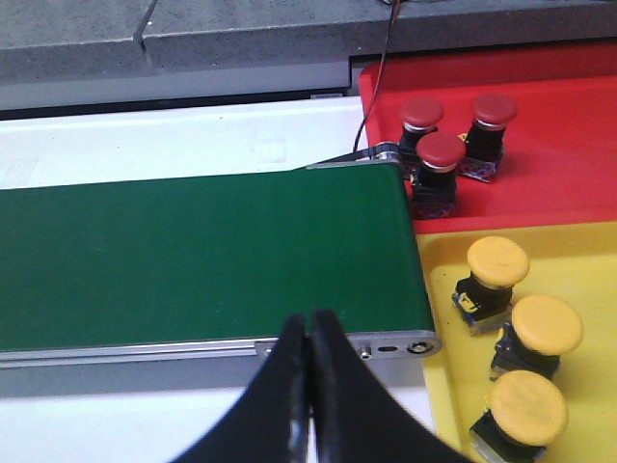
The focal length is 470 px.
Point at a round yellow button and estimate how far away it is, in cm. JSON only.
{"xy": [527, 404], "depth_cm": 24.9}
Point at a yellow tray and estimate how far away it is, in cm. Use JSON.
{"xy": [573, 258], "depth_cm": 39.0}
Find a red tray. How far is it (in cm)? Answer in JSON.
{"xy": [555, 177], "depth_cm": 44.9}
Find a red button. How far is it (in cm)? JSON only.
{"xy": [494, 108], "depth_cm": 40.3}
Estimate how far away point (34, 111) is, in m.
0.589
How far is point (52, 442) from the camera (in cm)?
33.3
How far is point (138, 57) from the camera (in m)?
0.512
